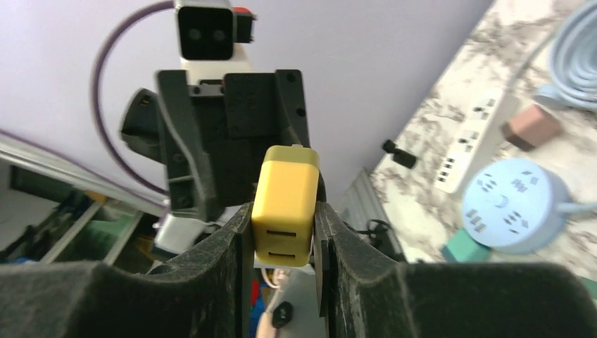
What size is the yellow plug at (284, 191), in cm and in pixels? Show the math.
Physical size ≈ 5.5 cm
Edge pixels: (277, 264), (290, 146)
Size in the image = √((290 - 277)² + (264 - 146)²) = 119 px
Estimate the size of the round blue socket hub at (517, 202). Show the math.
Physical size ≈ 10.3 cm
Edge pixels: (497, 250), (534, 163)
Size in the image = √((534 - 497)² + (250 - 163)²) = 95 px
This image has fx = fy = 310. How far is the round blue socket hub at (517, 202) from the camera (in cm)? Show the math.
Depth = focal length · physical size / size in the image = 310 · 10.3 / 95 = 33.6 cm
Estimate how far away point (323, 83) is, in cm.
64.9
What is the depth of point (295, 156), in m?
0.145
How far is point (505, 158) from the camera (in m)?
0.399
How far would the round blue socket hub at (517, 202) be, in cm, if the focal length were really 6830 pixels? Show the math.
Depth = focal length · physical size / size in the image = 6830 · 10.3 / 95 = 740.5 cm
